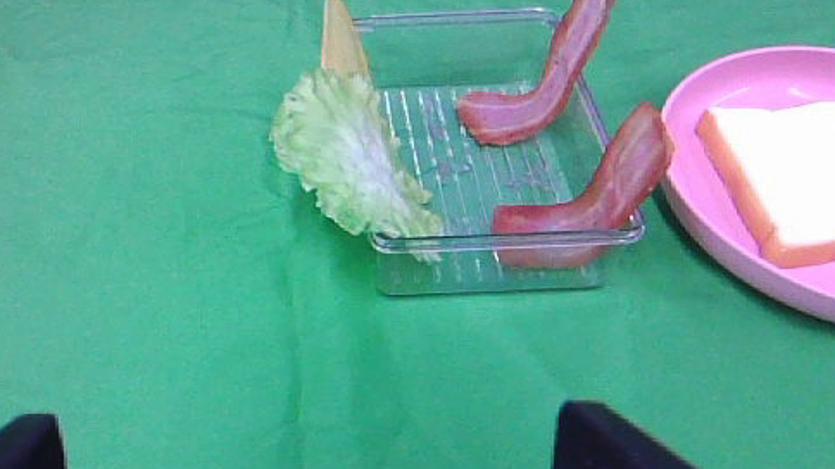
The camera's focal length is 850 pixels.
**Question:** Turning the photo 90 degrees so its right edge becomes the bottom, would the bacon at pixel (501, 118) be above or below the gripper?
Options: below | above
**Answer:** below

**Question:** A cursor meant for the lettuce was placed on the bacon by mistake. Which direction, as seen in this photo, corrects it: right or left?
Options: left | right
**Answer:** left

